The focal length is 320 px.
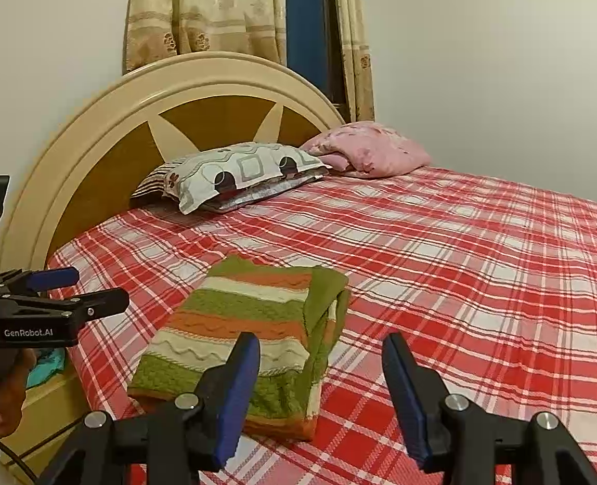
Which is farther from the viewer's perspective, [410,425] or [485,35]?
[485,35]

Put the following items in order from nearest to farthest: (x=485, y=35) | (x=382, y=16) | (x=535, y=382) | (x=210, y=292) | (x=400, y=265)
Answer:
(x=535, y=382) → (x=210, y=292) → (x=400, y=265) → (x=485, y=35) → (x=382, y=16)

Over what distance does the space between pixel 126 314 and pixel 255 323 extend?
0.260 metres

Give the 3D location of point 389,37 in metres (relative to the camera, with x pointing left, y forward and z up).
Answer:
(-0.599, 1.812, 1.431)

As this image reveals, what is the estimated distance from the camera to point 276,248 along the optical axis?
64.4 centimetres

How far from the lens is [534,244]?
0.585 metres

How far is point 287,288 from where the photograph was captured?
0.425 meters

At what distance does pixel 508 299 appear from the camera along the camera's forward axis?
1.374 ft

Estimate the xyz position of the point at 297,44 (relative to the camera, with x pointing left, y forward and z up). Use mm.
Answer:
(20, 1474, 1062)

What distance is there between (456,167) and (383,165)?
1.032 metres

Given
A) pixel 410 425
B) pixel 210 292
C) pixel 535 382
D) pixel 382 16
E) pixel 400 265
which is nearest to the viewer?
pixel 410 425

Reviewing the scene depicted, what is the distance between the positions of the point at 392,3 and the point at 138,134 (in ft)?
6.373

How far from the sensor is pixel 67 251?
2.388 feet

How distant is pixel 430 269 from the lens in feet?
1.723

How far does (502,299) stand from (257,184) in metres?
0.743

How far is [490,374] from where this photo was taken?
292 mm

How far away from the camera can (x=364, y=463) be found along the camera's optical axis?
8.58 inches

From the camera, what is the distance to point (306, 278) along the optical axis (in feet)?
1.427

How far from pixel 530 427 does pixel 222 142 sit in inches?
49.78

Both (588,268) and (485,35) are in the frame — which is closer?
(588,268)

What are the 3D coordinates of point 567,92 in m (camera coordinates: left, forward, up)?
(-1.678, 1.309, 0.987)

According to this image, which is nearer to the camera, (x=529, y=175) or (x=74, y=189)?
(x=74, y=189)

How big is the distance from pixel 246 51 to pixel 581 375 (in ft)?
4.887
